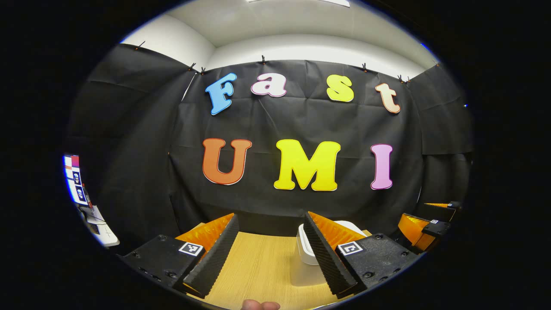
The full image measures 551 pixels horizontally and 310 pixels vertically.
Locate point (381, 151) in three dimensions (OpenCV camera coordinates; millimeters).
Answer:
(676, -37, 681)

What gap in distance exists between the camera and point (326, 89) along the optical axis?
0.800m

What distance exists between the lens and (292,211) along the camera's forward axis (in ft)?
2.349

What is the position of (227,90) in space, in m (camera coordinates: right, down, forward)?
(-0.345, -0.538, 0.832)

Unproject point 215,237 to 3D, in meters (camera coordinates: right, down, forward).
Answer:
(-0.048, 0.074, 0.085)

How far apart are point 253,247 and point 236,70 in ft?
4.373

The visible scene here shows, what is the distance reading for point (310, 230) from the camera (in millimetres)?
112

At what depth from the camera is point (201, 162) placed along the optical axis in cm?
77.7

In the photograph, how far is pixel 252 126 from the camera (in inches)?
32.10

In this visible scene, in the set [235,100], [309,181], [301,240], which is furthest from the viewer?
[235,100]

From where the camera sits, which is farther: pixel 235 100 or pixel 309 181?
pixel 235 100

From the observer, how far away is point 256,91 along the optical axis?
832 millimetres

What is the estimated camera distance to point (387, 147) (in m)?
0.675

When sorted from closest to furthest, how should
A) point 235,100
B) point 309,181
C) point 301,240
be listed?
point 301,240 → point 309,181 → point 235,100

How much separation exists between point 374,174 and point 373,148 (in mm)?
179

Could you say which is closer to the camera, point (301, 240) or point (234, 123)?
point (301, 240)

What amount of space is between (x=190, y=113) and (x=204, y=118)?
11.7 cm

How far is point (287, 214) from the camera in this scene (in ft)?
2.350

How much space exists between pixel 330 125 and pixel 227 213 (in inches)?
34.32

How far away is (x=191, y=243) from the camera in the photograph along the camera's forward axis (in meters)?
0.065

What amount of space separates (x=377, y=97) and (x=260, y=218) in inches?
50.33

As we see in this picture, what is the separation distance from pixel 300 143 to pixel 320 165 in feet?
0.590
